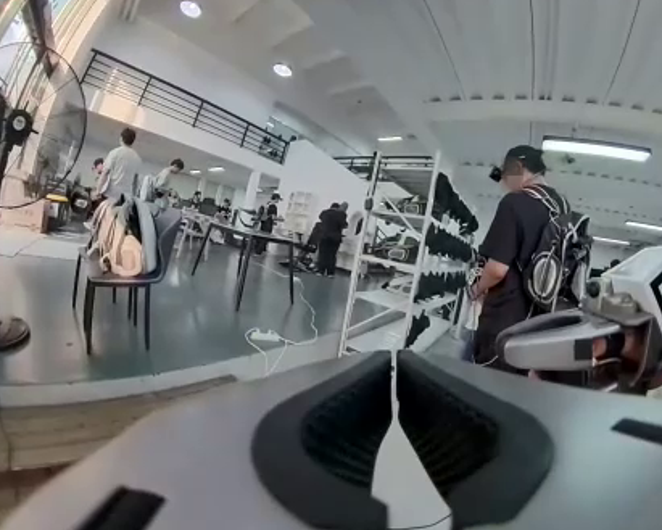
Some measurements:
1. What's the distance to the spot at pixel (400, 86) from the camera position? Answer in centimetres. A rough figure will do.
193 cm.
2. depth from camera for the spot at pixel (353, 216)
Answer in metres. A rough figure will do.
5.48 m.
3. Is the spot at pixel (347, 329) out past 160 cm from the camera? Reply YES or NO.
YES.
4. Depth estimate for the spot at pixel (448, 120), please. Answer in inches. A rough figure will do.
86 in.
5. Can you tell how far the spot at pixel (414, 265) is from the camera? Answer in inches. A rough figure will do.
77 in.
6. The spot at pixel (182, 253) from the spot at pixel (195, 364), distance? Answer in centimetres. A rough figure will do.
319 cm.
